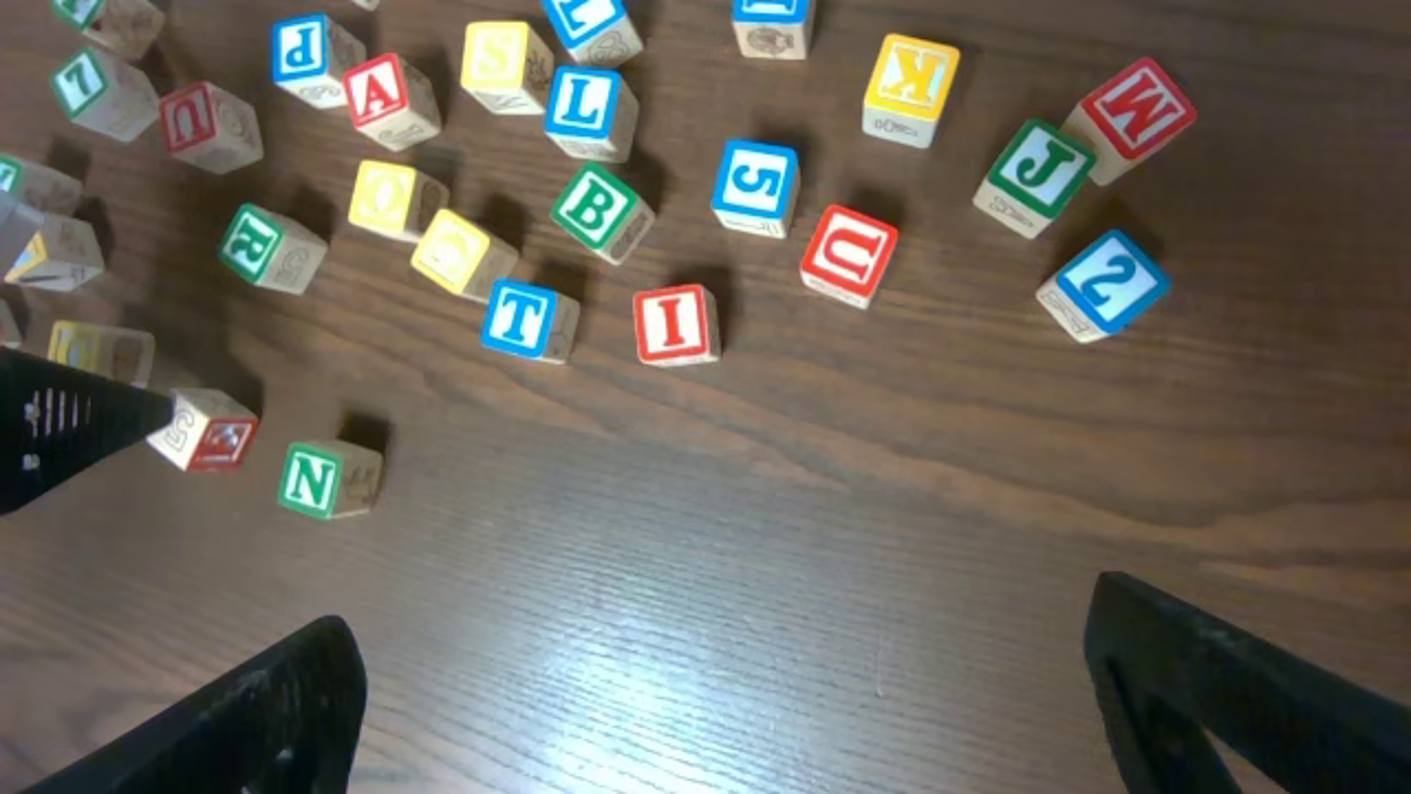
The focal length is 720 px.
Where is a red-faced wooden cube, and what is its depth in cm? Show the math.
Position in the image: (203, 442)
Edge pixels: (184, 468), (226, 395)
Span in the image = √((226 - 184)² + (468 - 395)²) = 84 px
True span ≈ 4.1 cm
Distance = focal length × true span / span in the image = 720 × 4.1 / 84 = 35.1 cm
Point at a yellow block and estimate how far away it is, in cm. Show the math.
Position in the image: (913, 76)
Edge pixels: (876, 68), (951, 86)
Span in the image = √((951 - 876)² + (86 - 68)²) = 77 px
True span ≈ 3.0 cm
Distance = focal length × true span / span in the image = 720 × 3.0 / 77 = 28.1 cm
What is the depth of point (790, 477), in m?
0.312
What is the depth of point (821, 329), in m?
0.312
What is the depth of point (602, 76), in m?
0.303
